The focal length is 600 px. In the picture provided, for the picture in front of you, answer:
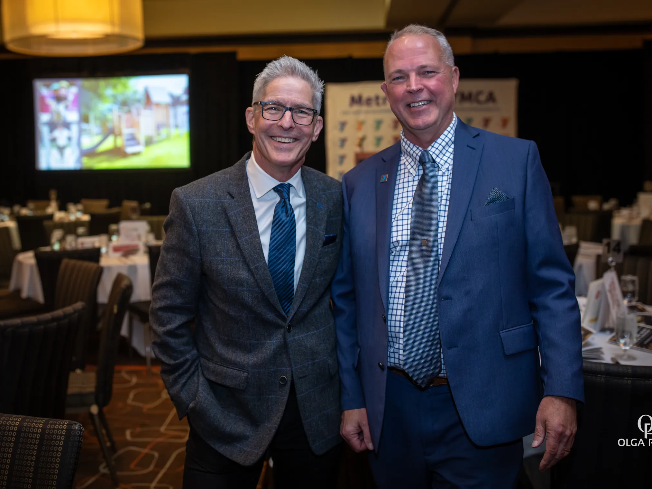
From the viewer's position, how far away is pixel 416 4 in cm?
777

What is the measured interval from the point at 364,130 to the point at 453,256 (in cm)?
832

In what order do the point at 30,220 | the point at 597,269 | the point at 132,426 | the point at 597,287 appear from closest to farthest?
the point at 597,287, the point at 132,426, the point at 597,269, the point at 30,220

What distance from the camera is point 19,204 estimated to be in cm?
1063

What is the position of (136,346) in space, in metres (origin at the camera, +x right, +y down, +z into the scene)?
(-1.46, 0.79, 4.66)

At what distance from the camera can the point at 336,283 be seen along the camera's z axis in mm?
1703

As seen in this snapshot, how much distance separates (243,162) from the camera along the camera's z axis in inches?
64.7

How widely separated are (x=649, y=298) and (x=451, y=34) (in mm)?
7322

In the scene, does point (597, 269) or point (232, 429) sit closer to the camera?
point (232, 429)

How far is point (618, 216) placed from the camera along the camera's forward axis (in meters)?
7.29

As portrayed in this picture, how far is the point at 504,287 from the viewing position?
149cm

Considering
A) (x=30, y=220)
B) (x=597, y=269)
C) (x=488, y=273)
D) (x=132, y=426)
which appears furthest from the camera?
(x=30, y=220)

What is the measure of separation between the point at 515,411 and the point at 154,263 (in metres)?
3.20

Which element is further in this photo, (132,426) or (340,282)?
(132,426)

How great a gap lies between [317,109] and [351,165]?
26.9 ft

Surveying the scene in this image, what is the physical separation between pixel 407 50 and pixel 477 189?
0.41 m

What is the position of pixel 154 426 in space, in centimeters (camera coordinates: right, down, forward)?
(-102, 108, 358)

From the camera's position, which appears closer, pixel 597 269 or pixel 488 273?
pixel 488 273

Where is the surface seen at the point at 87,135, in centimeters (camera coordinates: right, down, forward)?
(-402, -184, 1017)

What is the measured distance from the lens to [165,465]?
307 centimetres

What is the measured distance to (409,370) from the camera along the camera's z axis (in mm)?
1535

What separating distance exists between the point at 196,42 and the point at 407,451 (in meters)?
9.77

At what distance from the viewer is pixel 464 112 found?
9.49m
